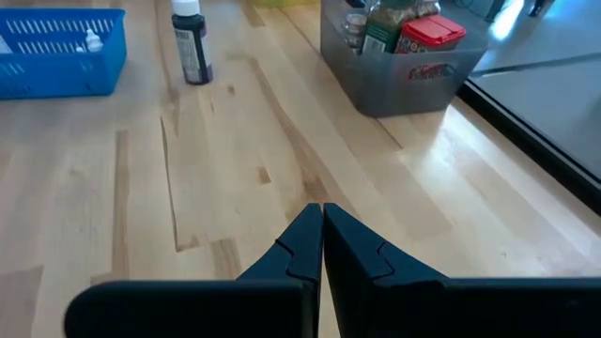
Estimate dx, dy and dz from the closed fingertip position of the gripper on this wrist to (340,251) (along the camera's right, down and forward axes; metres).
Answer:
(0.000, 0.003, -0.030)

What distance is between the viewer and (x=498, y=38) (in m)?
2.61

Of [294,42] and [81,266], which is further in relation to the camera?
[294,42]

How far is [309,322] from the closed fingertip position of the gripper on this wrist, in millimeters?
73

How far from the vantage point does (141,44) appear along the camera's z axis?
1.413 feet

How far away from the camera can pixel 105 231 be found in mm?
232

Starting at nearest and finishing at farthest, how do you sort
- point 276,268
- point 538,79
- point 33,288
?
point 276,268 < point 33,288 < point 538,79

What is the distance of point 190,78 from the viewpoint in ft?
1.19

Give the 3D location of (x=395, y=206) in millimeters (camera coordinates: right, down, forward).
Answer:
(84, 32, 268)

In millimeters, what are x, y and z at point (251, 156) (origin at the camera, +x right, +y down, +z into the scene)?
(-48, -13, 297)

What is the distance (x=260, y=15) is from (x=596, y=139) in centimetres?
215.2

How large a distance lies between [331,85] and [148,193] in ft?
0.82

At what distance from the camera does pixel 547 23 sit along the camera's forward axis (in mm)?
2888

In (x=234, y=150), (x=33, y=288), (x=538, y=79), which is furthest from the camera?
(x=538, y=79)

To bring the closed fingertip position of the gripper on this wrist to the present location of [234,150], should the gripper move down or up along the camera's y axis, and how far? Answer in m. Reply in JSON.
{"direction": "up", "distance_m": 0.037}

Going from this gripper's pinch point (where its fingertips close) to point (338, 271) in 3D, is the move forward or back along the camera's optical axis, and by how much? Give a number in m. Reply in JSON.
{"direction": "back", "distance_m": 0.027}

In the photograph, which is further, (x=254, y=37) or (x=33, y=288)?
(x=254, y=37)

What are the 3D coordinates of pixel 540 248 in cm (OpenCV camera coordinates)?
(19.9, 6.6, 24.9)

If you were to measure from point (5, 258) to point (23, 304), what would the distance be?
43mm

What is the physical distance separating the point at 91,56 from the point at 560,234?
1.547ft

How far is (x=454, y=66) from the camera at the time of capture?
310mm

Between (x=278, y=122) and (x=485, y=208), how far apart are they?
0.22 metres

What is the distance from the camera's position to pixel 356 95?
34.8 cm

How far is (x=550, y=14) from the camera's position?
3043mm

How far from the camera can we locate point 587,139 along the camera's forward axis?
1.73 meters

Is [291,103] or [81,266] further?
[291,103]

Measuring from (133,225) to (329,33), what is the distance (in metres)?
0.32
